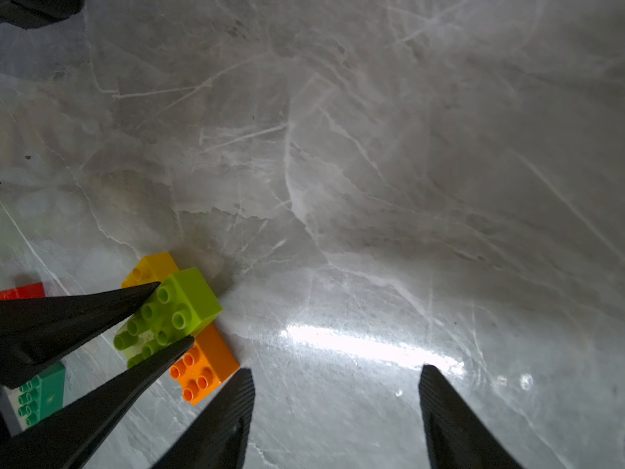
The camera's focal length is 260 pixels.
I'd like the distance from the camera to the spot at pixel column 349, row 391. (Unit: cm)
~15.5 cm
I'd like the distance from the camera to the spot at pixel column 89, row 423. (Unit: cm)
~11.3 cm
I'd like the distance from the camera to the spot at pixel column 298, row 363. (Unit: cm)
~16.9 cm
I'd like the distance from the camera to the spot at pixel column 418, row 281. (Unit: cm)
~13.0 cm
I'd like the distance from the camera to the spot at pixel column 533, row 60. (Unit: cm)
~10.0 cm
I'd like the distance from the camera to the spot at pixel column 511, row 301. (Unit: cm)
~11.4 cm
